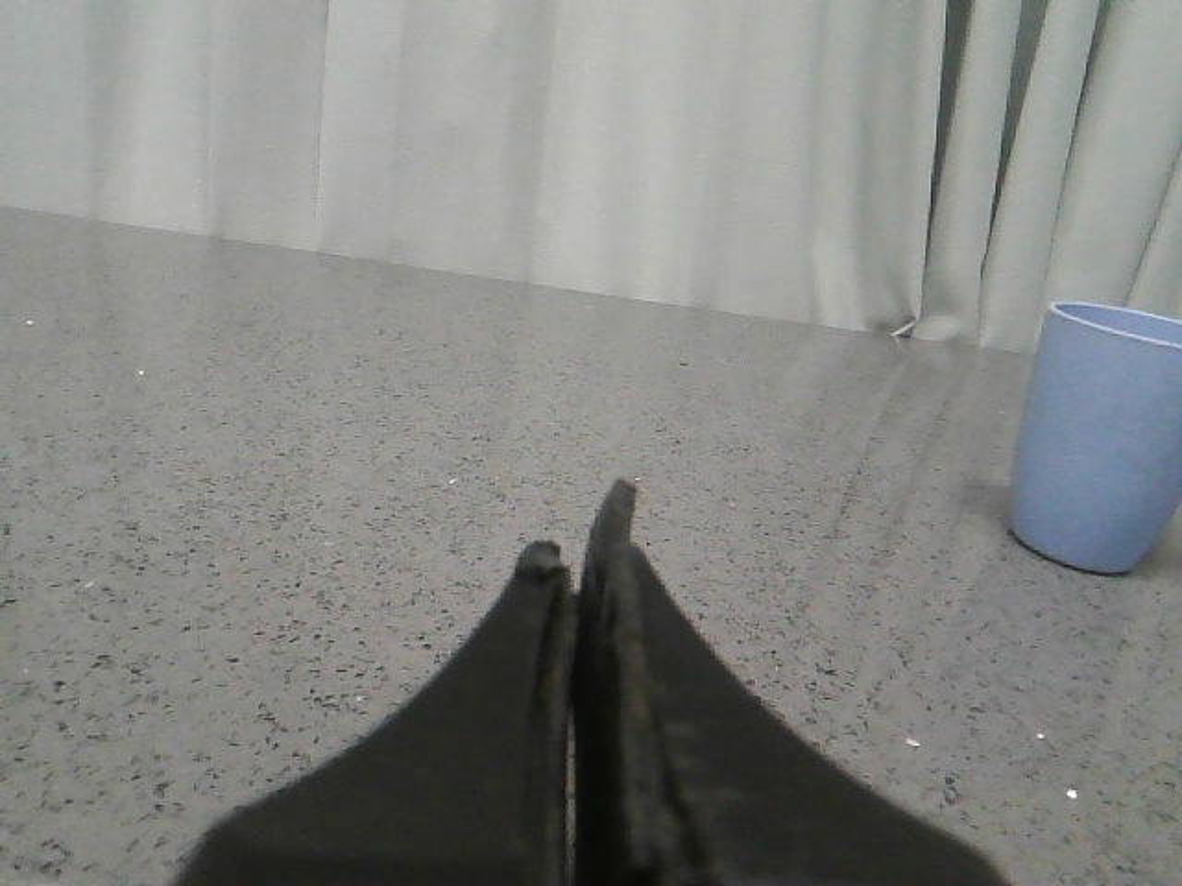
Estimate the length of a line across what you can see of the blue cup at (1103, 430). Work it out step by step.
Physical size ≈ 12.1 cm
Endpoints: (1087, 568), (1118, 306)
Apparent size = √((1118 - 1087)² + (568 - 306)²) = 264 px
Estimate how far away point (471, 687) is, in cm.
8.1
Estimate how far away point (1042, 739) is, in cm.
27.8
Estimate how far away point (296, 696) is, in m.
0.247
